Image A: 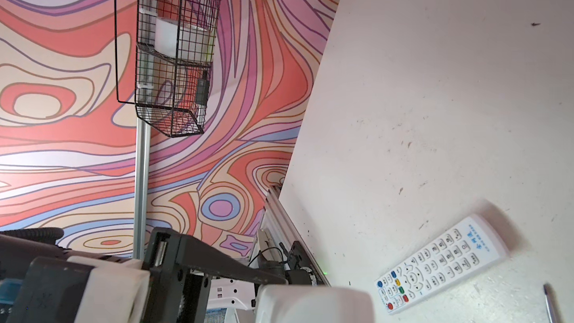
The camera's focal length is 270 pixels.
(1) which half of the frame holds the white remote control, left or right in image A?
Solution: right
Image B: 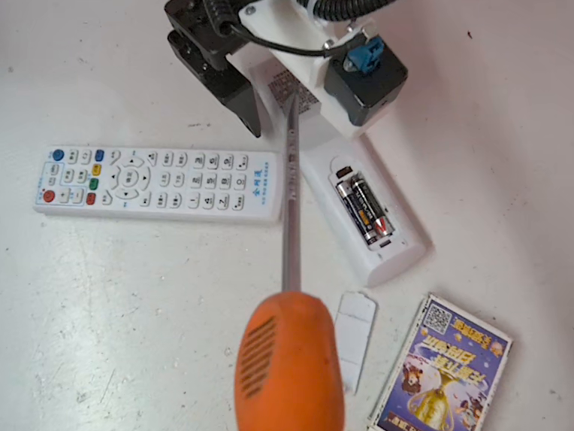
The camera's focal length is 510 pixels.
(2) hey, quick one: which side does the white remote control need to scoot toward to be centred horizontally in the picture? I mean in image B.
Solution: right
